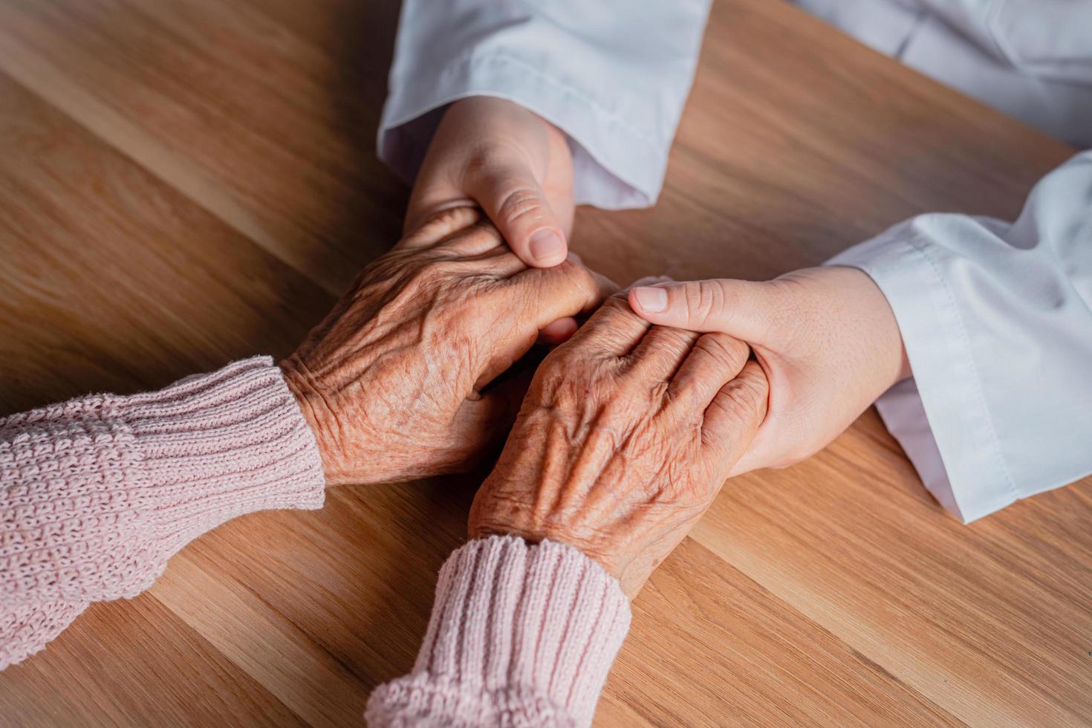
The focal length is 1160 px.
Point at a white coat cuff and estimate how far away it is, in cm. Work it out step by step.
Pixel: (938, 379)
Edge pixels: (888, 230), (977, 516)
Apparent size = √((977 − 888)² + (516 − 230)²) = 300 px
Actual size ≈ 12.7 cm
Depth = focal length × actual size ÷ apparent size = 1160 × 12.7 ÷ 300 = 49.1 cm
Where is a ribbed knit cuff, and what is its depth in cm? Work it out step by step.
Pixel: (222, 449)
Edge pixels: (134, 449), (316, 446)
Apparent size = √((316 − 134)² + (449 − 446)²) = 182 px
Actual size ≈ 6.6 cm
Depth = focal length × actual size ÷ apparent size = 1160 × 6.6 ÷ 182 = 42.1 cm
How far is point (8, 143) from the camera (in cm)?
54.2
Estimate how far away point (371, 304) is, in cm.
46.5
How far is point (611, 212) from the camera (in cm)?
58.2
